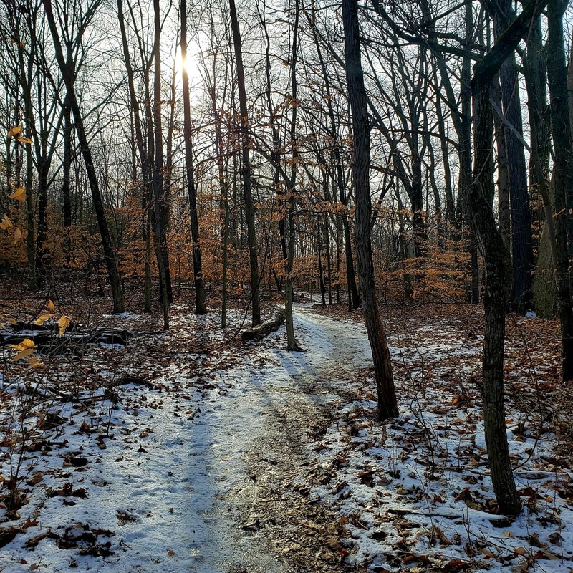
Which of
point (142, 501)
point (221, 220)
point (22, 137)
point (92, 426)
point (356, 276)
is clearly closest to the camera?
point (22, 137)

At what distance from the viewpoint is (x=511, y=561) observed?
2.58 meters

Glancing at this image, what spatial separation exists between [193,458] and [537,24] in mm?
11281

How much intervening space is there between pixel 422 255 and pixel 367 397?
45.7 feet

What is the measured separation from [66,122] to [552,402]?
1920cm

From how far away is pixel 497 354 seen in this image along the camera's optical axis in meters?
2.85

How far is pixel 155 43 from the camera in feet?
44.0

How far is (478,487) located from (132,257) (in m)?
18.6

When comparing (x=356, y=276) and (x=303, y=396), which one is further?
(x=356, y=276)

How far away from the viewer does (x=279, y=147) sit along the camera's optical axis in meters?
6.60

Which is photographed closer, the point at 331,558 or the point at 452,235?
the point at 331,558

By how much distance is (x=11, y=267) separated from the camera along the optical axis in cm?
2036

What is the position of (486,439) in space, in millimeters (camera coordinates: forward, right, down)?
(2980, 1639, 1252)

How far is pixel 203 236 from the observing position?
49.4 ft

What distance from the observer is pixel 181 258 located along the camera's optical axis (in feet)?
67.3

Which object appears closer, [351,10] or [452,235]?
[351,10]

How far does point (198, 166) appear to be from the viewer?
4.37 meters

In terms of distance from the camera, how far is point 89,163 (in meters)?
12.3

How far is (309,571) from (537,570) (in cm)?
162

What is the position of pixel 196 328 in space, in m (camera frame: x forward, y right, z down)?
(12.41, -3.06, 1.43)

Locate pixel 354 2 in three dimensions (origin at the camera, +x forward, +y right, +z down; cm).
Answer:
(476, 89, -371)

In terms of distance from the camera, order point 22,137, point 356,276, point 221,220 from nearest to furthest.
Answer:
point 22,137 → point 221,220 → point 356,276

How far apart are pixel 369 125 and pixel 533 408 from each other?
168 inches
